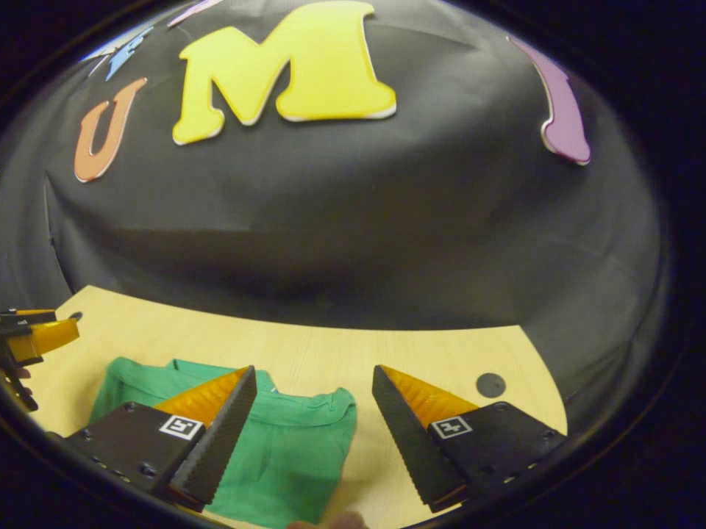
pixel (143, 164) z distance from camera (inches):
10.0
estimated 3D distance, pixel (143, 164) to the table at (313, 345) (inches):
18.2
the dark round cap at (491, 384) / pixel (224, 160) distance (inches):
20.4
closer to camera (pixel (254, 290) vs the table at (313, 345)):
table at (313, 345)
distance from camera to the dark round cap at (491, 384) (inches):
9.7
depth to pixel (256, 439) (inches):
6.2
